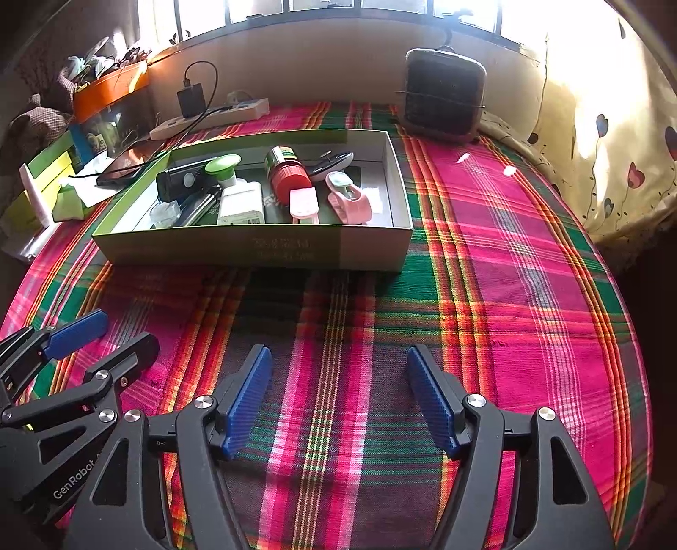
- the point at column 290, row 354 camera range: 126mm
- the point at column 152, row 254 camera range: 154mm
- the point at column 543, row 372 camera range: 110mm
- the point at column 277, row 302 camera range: 145mm
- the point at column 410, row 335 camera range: 131mm
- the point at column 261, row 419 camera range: 105mm
